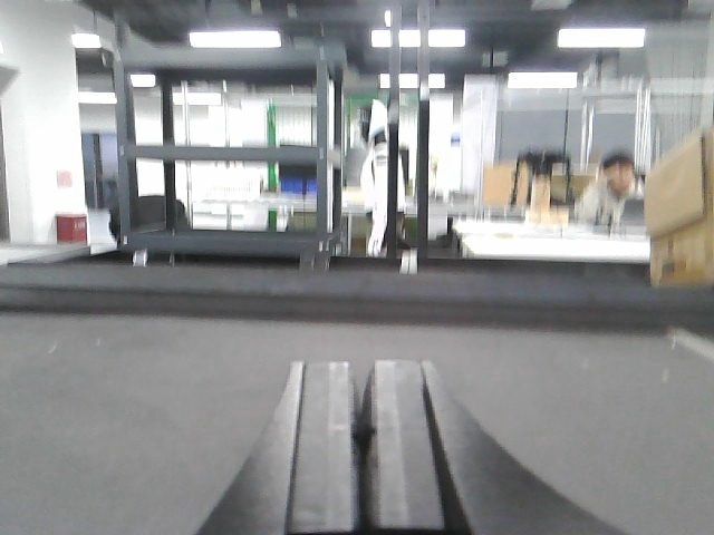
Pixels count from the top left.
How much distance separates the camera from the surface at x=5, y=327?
98.2 cm
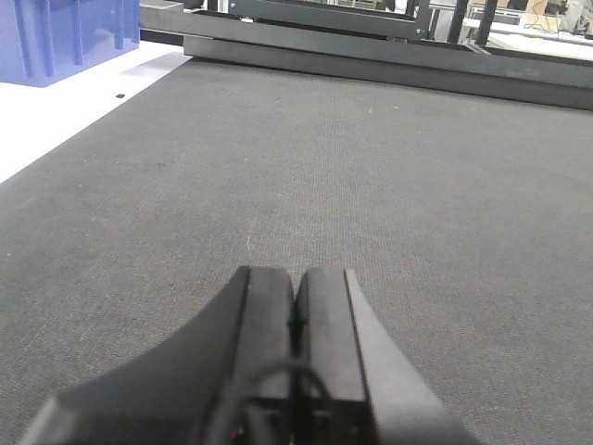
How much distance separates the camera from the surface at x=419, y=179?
53.6 cm
